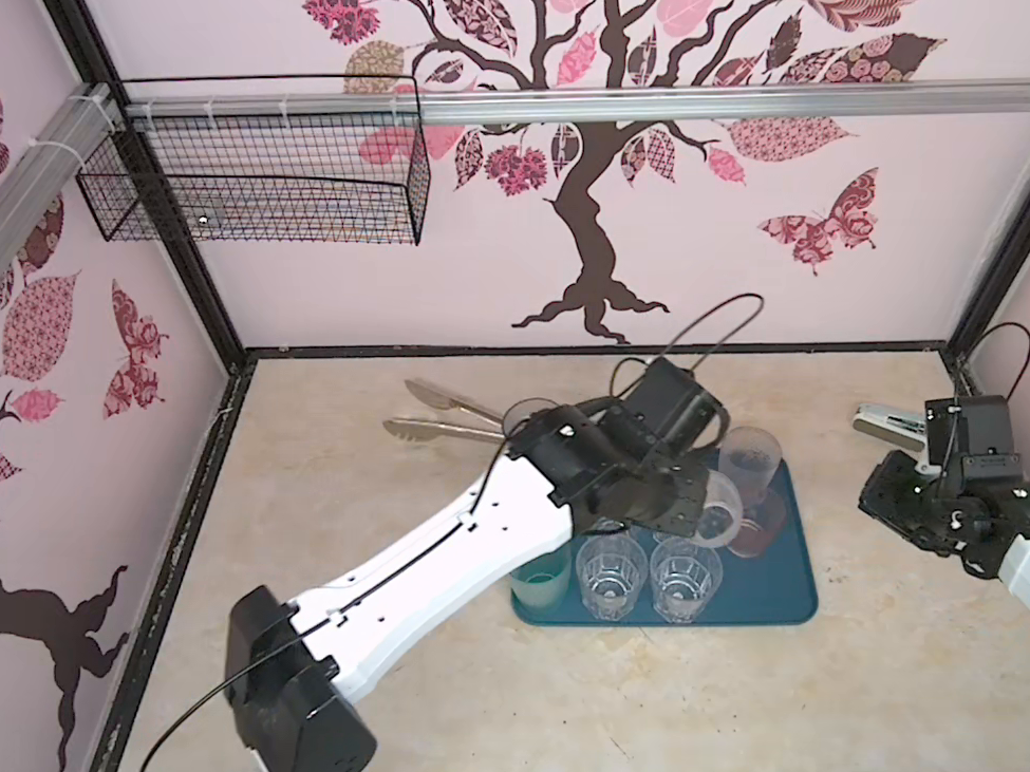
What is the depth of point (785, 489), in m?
1.054
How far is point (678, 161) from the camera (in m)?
1.037
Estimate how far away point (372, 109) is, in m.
0.926
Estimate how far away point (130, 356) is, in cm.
99.2
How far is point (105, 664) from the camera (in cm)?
93.3
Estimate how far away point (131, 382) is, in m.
0.995
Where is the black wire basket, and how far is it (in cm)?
(207, 154), 95.2 cm
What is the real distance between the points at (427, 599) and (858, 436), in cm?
84.0
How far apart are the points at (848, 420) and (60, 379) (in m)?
1.015
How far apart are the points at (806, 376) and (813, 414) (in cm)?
8.7
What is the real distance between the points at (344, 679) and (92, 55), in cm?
81.1
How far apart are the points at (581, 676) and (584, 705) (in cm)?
3.4
